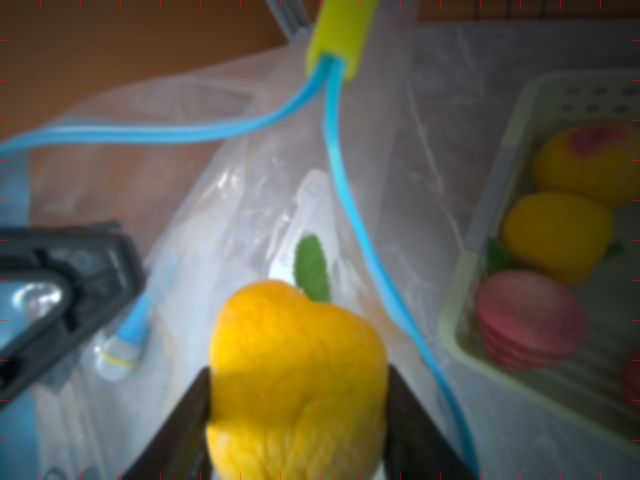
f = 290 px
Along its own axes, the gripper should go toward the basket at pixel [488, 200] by 133 millimetres right and 8 millimetres up.
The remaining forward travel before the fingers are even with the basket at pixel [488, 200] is 126 millimetres.
